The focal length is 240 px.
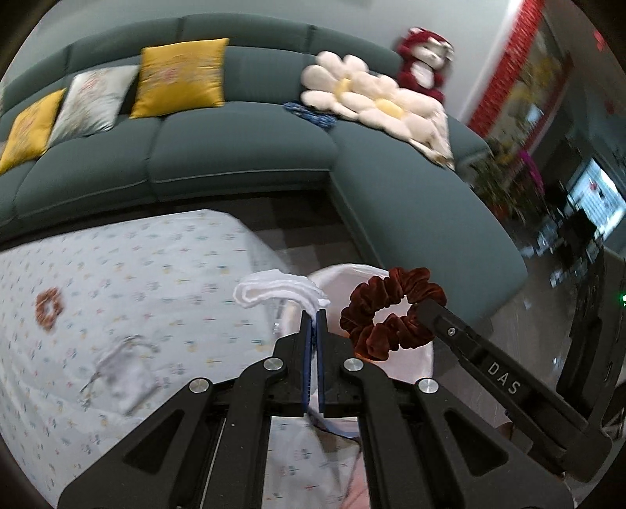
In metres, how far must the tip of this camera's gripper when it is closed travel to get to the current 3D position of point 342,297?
0.329

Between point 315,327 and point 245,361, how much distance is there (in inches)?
9.18

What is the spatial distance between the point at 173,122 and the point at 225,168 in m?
0.355

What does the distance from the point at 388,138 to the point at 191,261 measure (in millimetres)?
1034

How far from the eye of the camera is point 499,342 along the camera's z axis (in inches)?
39.48

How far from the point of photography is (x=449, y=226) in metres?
0.713

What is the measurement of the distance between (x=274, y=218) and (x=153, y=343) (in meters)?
0.892

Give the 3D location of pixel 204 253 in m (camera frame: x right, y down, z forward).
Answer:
(-0.188, -0.002, 0.385)

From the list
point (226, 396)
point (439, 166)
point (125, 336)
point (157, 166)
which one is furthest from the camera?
point (439, 166)

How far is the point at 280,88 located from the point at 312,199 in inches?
25.07

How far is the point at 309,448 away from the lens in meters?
0.236

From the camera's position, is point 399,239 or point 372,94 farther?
point 372,94

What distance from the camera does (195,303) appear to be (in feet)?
1.067

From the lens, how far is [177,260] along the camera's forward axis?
0.361 m

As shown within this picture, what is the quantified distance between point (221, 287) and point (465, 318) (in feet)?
1.978

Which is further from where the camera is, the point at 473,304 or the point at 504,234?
the point at 504,234

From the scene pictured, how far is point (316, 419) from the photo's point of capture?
29.4 cm

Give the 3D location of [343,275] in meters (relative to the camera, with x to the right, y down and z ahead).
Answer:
(0.050, 0.034, 0.400)

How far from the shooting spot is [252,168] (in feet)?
2.562

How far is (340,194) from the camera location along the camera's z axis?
0.858 meters

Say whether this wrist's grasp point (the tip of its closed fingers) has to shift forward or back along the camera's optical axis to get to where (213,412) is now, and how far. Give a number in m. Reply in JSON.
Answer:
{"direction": "back", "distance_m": 0.070}

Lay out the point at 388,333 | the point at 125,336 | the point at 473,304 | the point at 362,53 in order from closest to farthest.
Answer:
1. the point at 388,333
2. the point at 125,336
3. the point at 473,304
4. the point at 362,53

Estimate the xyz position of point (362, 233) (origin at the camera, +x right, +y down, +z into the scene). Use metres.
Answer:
(0.154, -0.065, 0.759)

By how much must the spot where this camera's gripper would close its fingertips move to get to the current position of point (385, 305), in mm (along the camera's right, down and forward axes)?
(56, 5, 47)

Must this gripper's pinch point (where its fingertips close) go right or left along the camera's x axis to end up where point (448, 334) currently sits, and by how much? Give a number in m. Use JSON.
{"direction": "right", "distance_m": 0.083}

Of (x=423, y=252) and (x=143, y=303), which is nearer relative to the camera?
(x=143, y=303)

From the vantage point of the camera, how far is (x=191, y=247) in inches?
15.14
